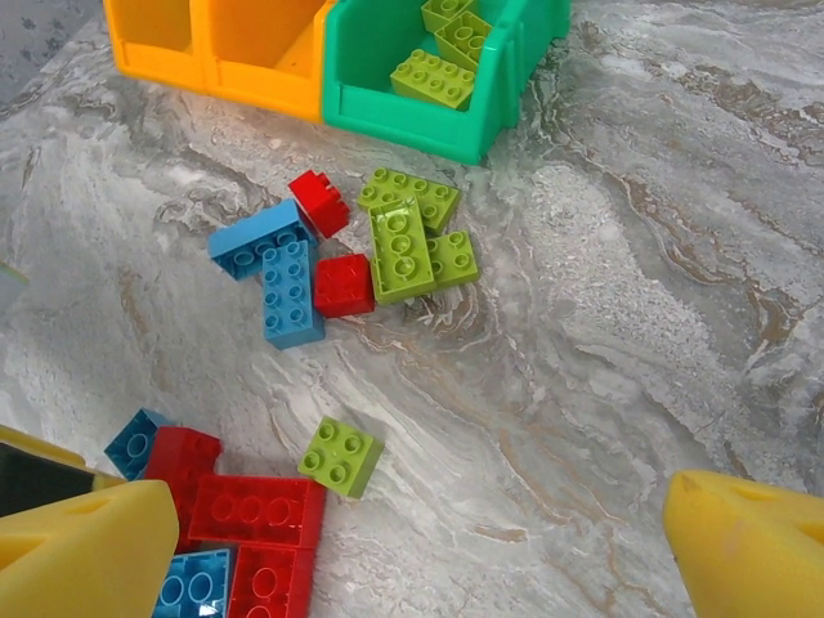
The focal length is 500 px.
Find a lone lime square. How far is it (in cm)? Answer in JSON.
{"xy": [340, 456], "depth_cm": 25.7}
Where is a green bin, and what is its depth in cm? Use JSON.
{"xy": [425, 124], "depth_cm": 31.2}
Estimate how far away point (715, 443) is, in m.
0.23
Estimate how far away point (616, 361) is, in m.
0.26
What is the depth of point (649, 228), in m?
0.29
